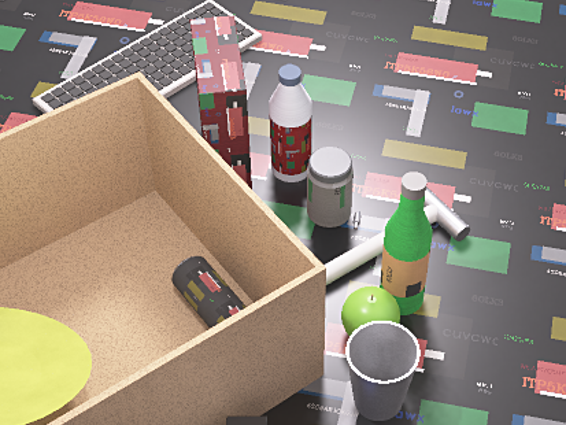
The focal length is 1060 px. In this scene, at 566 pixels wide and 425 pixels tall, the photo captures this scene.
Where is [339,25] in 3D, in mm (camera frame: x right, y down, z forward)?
(95, -316, 1796)

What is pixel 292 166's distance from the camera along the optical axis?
1.54 m

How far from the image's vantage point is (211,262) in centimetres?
146.5

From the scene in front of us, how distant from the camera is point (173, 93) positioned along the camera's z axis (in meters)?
1.69

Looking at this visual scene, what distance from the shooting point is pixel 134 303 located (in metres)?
1.42

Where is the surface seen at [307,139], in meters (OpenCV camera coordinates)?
(0.035, -0.104, 1.512)

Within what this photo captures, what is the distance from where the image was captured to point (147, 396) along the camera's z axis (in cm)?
112.5

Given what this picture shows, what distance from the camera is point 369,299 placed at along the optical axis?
1.34 meters

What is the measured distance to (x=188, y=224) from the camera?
1498 millimetres

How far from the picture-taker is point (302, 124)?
1.48 meters

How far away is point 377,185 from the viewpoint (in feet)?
5.11
